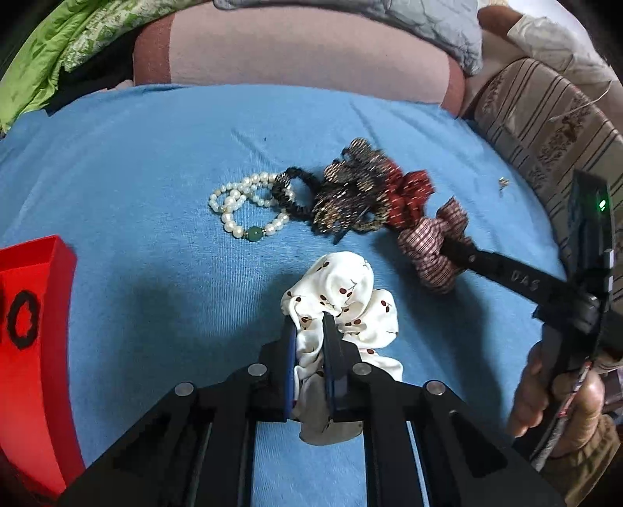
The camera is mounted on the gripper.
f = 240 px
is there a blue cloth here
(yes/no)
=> yes
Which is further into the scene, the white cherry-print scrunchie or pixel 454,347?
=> That's pixel 454,347.
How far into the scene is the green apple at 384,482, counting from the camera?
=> No green apple in view, so I can't say.
